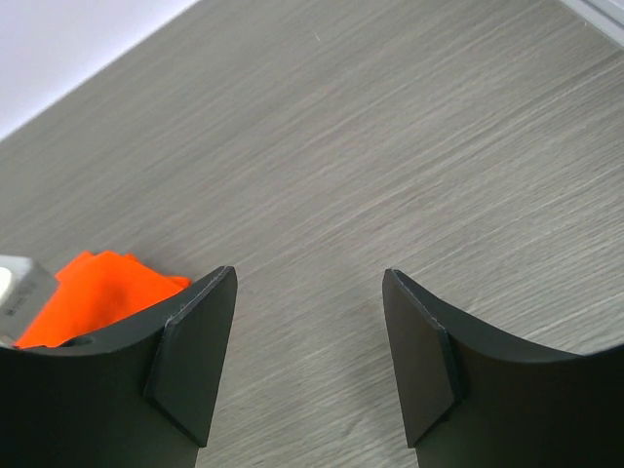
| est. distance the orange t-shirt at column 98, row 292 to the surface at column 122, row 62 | 36.9 centimetres |
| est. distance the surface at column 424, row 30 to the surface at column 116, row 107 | 38.2 centimetres |
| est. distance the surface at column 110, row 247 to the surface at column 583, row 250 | 40.9 centimetres |
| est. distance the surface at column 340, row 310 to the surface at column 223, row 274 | 15.8 centimetres |
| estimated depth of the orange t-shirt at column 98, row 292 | 30.8 centimetres |
